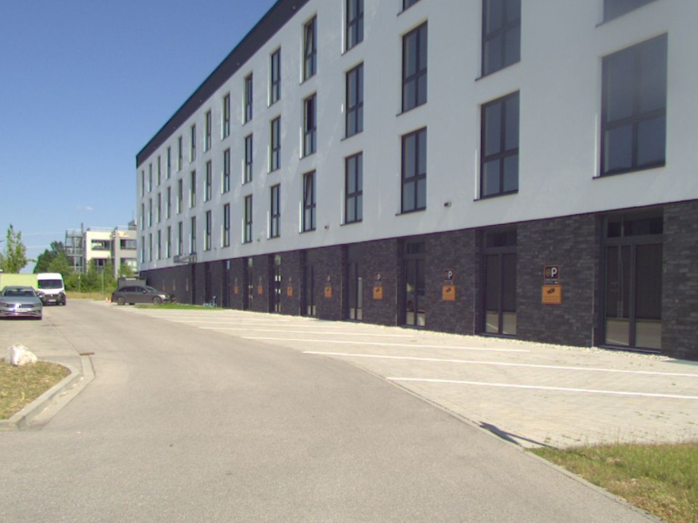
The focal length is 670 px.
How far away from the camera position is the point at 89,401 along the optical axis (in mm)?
7836

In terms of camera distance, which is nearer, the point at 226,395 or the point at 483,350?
the point at 226,395

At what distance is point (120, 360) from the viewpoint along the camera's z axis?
12.5 metres

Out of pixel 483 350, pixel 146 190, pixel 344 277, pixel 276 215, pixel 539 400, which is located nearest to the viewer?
pixel 539 400

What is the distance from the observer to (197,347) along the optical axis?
15320 millimetres

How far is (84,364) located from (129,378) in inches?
99.4

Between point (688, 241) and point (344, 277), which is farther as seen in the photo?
point (344, 277)

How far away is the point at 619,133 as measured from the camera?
48.5 feet

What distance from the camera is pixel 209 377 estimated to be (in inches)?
388

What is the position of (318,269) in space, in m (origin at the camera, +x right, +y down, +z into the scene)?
(-1.30, 0.34, 27.31)

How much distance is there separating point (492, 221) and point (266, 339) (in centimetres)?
660

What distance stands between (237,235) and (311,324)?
14.6m

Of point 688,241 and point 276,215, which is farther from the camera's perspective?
point 276,215

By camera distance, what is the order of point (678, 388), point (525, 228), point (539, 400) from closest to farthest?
point (539, 400) → point (678, 388) → point (525, 228)

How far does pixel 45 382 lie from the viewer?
8775 mm

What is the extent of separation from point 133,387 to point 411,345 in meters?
7.85

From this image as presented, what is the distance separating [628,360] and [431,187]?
9.24 metres

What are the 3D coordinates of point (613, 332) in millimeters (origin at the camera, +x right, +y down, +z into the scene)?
(5666, 1500, 14634)

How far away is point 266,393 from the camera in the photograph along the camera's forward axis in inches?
334

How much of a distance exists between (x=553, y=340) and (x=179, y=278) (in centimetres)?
3857

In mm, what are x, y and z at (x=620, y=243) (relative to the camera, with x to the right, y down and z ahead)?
(5768, -363, 14589)

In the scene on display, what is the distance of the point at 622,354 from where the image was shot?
518 inches

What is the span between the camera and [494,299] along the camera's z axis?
717 inches
